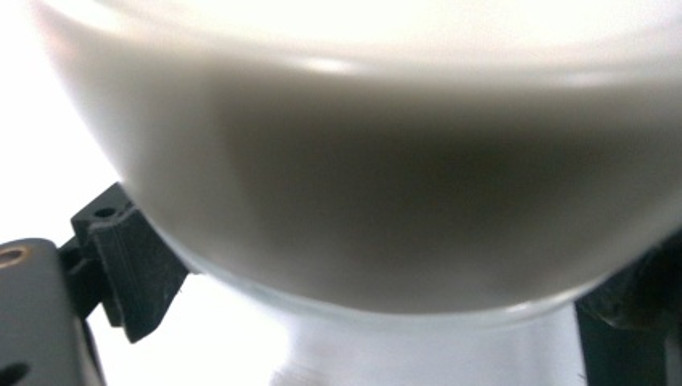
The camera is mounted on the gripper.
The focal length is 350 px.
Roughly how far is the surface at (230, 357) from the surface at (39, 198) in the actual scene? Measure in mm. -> about 142 millimetres
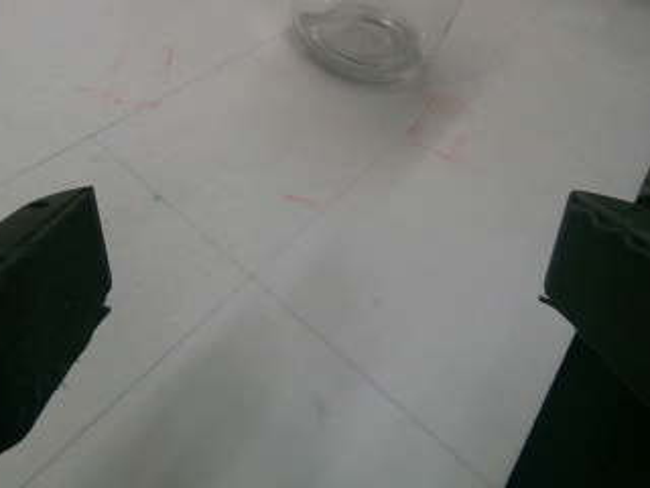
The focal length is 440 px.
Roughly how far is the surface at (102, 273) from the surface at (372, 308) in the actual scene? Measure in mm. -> about 103 millimetres
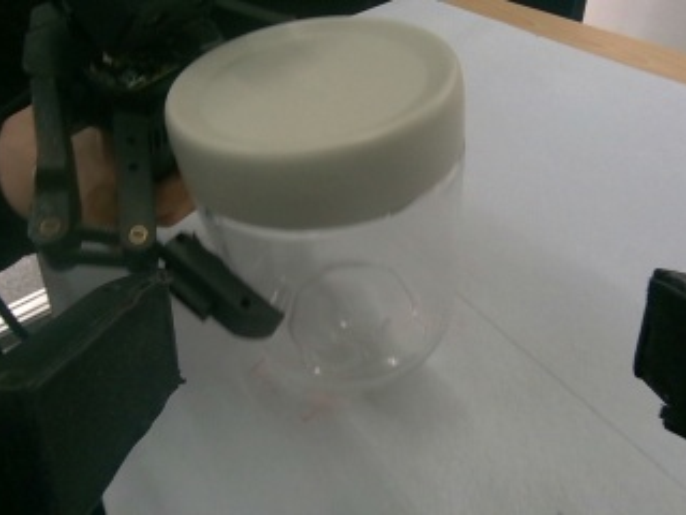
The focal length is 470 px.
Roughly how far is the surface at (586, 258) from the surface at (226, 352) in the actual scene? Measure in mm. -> about 215 millimetres
